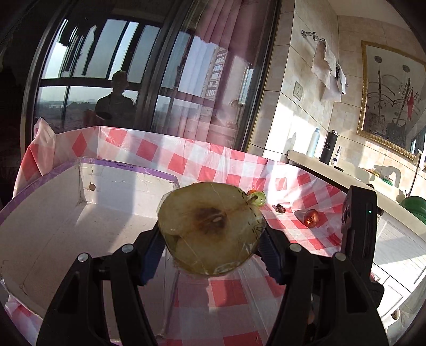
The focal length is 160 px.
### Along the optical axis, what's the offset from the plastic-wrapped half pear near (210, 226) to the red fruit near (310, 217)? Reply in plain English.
It's 0.395 meters deeper.

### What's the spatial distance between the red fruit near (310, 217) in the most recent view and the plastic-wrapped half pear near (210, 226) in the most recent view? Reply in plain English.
I'd say 0.537 meters.

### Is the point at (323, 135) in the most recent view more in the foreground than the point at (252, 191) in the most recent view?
nope

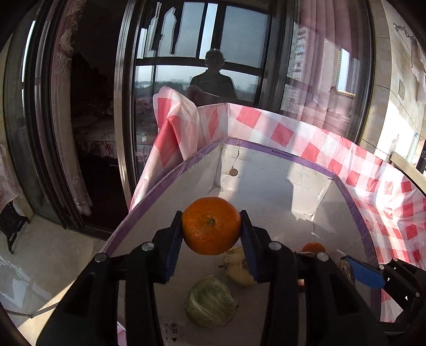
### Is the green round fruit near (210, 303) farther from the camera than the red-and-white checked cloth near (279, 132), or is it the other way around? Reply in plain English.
The red-and-white checked cloth.

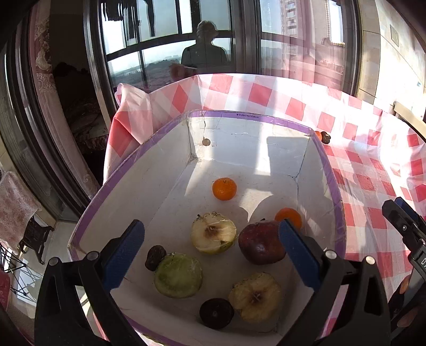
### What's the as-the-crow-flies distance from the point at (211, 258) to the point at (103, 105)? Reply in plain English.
0.644 meters

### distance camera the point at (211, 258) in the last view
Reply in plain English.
The depth is 0.215 meters.

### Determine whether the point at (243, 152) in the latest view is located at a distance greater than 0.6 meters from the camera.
nope

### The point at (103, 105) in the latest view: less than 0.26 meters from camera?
nope

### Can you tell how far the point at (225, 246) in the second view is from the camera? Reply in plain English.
About 0.098 meters.

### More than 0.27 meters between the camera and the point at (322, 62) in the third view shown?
yep

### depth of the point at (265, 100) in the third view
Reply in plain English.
I'd say 0.408 meters.

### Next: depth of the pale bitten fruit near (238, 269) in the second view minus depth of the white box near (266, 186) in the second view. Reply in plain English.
Something like -0.152 meters.

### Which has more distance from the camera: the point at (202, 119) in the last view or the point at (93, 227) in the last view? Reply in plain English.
It would be the point at (202, 119) in the last view.

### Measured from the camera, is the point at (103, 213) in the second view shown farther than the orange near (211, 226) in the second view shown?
yep

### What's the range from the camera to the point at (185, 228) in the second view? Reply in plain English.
0.101 meters or so.

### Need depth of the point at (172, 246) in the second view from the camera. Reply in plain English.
I'd estimate 0.083 meters.

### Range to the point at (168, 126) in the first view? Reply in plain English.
Close to 0.678 meters.

